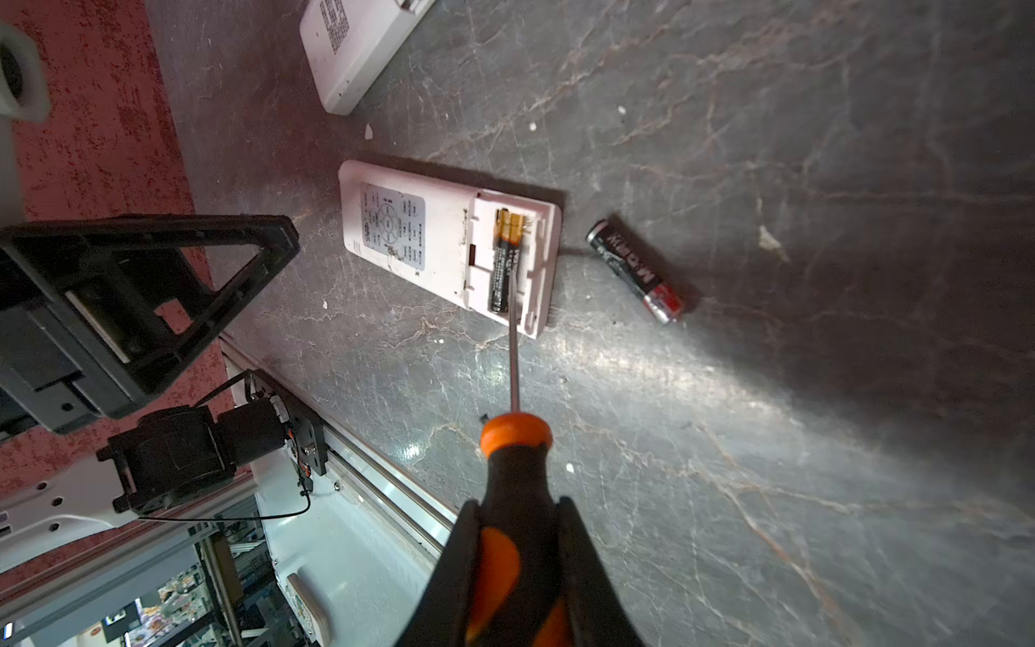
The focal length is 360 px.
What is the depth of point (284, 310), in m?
0.395
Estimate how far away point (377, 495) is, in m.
0.345
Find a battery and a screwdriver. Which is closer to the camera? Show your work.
Battery: pixel (605, 239), depth: about 13.2 cm
Screwdriver: pixel (519, 612), depth: about 6.5 cm
Compare the depths: 6.5 < 13.2
Closer to the camera: screwdriver
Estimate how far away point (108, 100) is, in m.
0.509
